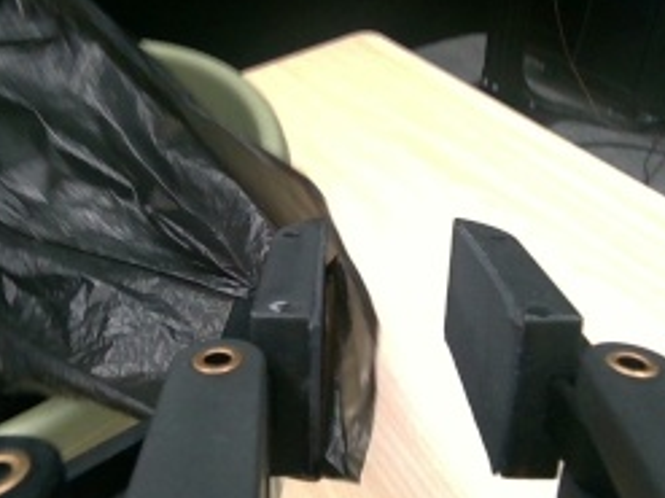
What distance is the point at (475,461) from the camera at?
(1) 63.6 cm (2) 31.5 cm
(2)
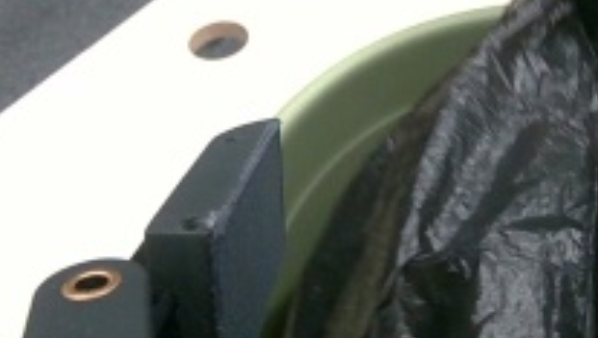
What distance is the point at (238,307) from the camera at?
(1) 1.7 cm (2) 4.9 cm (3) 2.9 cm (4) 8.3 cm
(4)
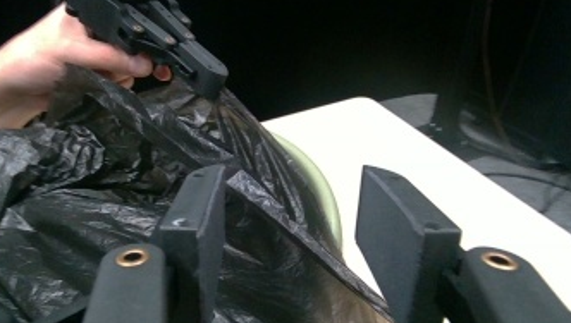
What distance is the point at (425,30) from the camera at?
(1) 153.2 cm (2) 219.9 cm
(1)
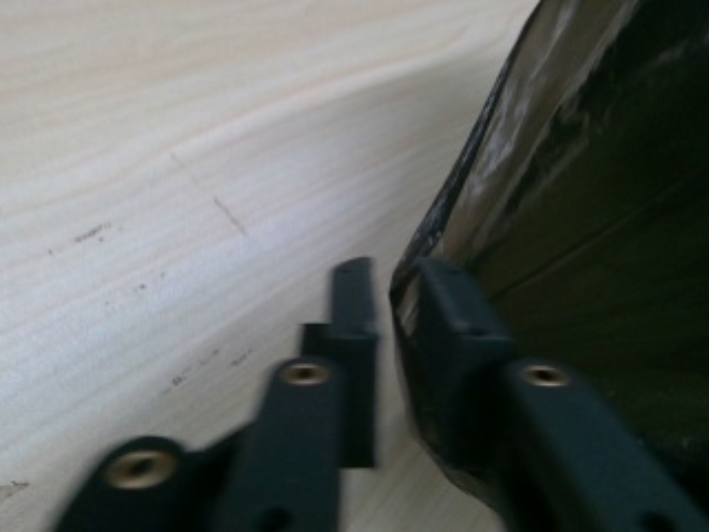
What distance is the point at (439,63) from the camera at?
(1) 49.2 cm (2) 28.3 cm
(2)
